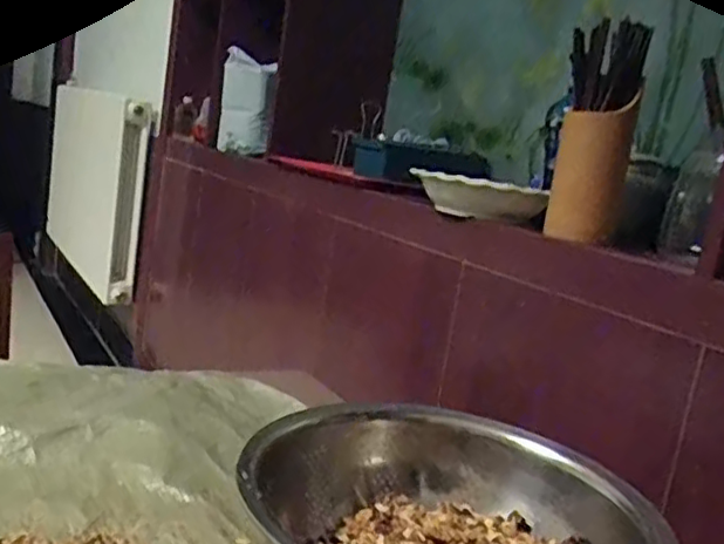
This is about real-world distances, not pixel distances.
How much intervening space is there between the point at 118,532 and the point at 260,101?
1.44 metres

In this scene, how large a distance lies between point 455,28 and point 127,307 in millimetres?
1649

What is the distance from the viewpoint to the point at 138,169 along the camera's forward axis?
2561 mm

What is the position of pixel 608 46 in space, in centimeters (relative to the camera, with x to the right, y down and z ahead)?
(30.3, -27.7, 87.7)

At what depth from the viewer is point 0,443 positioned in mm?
663

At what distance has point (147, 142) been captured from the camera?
8.335 feet

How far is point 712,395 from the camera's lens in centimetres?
76.4

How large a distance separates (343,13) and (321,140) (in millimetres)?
290

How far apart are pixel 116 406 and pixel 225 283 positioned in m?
1.34

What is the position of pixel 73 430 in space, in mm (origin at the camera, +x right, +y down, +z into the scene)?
(-282, 155, 697)

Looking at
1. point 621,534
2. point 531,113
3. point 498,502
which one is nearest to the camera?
point 621,534

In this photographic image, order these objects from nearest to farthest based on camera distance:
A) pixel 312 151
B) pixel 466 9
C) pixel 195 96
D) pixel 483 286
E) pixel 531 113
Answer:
pixel 483 286
pixel 531 113
pixel 466 9
pixel 312 151
pixel 195 96

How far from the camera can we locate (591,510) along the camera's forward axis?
0.59m

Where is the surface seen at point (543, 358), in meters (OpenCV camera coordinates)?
(0.251, 0.119, 0.991)

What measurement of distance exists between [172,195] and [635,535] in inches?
87.59

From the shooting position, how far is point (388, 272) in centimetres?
125.2

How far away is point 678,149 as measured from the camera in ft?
3.40

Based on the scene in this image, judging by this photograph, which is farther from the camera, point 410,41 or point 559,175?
point 410,41

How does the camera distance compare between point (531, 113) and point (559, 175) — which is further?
point (531, 113)

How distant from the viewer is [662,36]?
1.09 meters

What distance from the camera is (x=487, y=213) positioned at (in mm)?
1020

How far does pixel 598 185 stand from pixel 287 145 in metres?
1.05

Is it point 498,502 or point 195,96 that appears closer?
point 498,502
